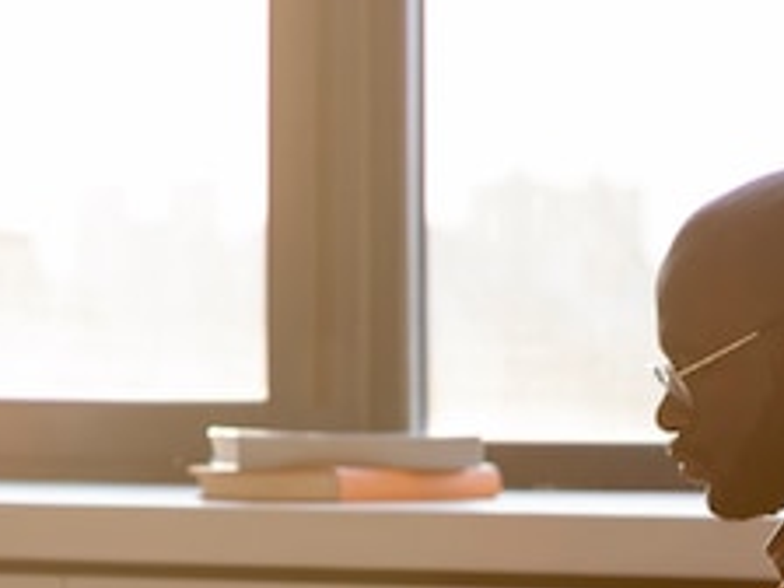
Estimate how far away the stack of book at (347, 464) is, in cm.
631.0
